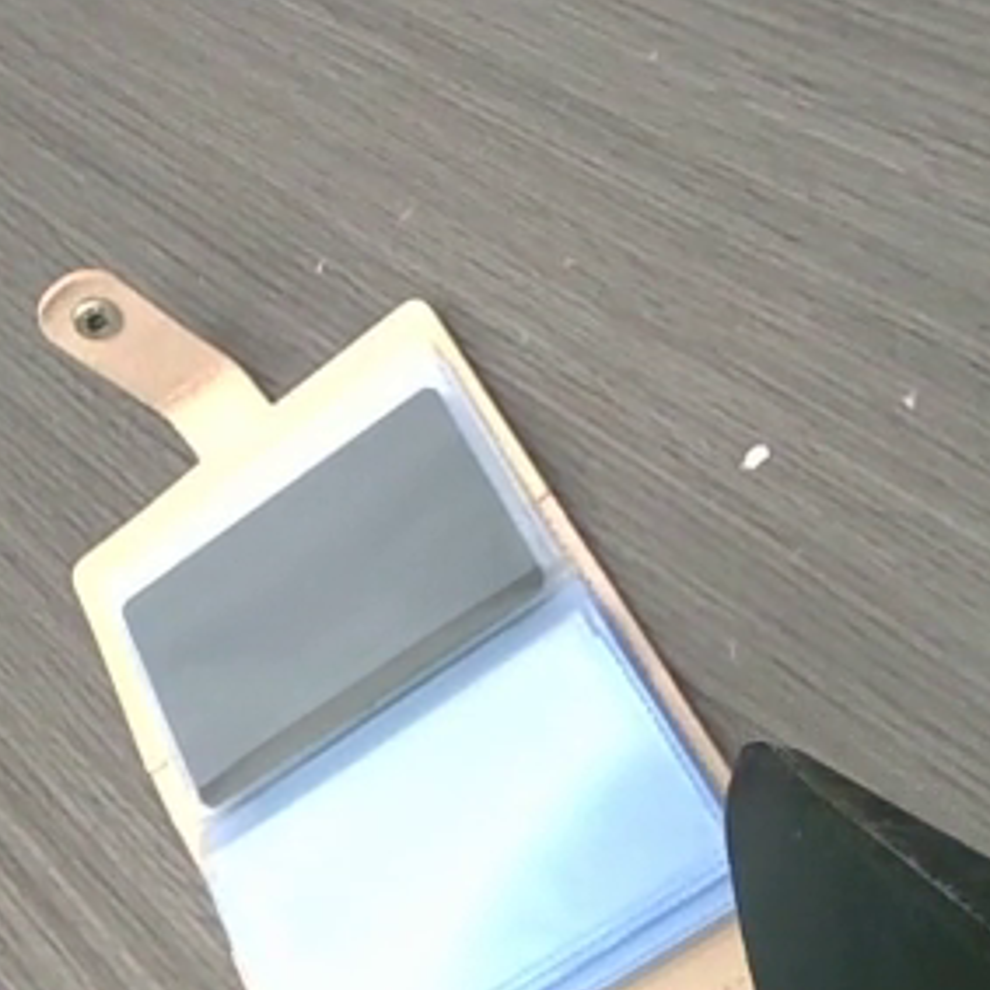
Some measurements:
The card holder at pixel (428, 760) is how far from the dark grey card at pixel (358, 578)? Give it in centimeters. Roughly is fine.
Just about 4 centimeters.

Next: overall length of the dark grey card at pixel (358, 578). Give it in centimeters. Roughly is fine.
I'd say 9 centimeters.

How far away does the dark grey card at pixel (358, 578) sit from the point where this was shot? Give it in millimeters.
310 millimeters or so.

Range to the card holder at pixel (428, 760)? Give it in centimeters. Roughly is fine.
Its depth is about 29 centimeters.

